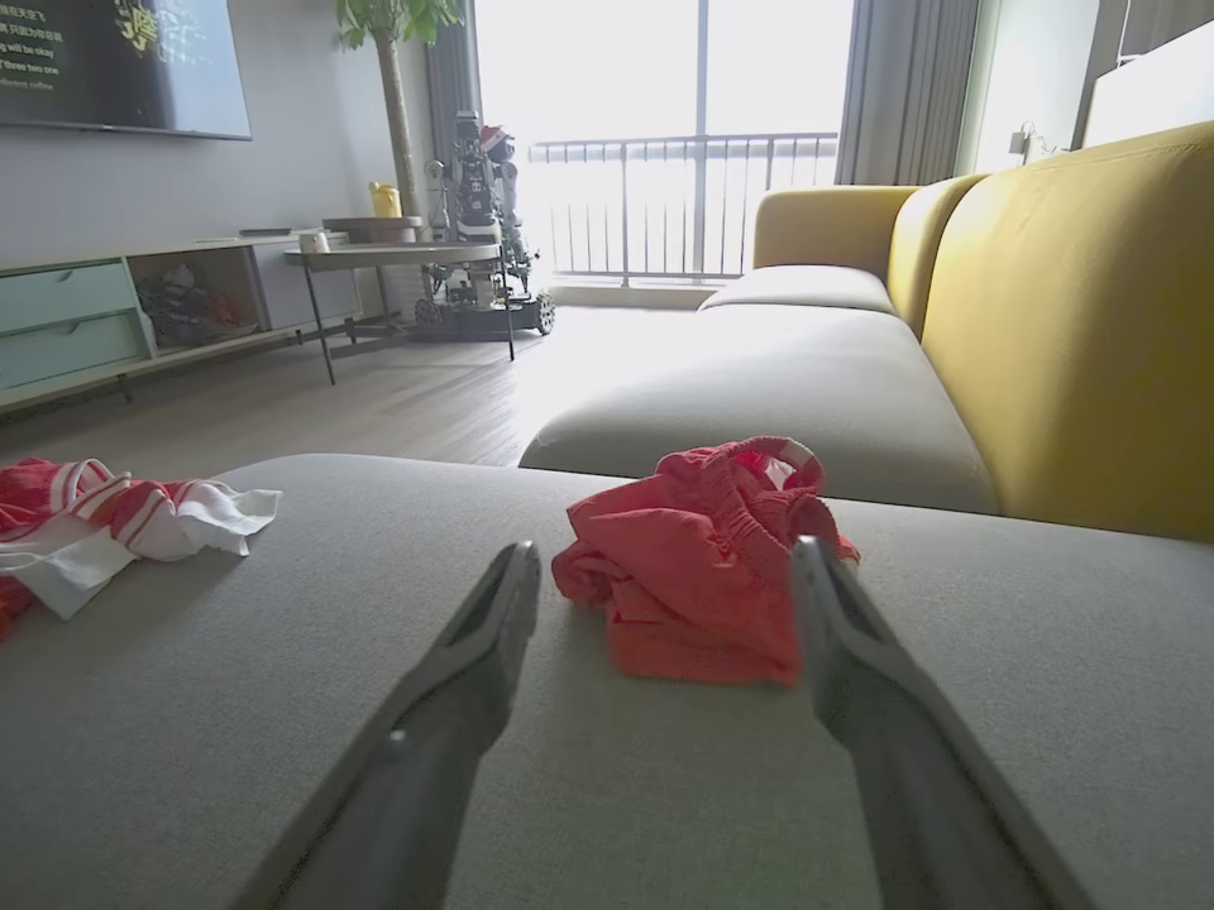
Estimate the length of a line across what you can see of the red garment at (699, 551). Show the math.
Real span: about 12.3 cm
Opposite edges: (661, 459), (754, 681)
Span in the image = sqrt((754 - 661)^2 + (681 - 459)^2) = 241 px
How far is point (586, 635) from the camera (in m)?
0.33
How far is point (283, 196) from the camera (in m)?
2.66
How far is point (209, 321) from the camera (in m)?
2.20
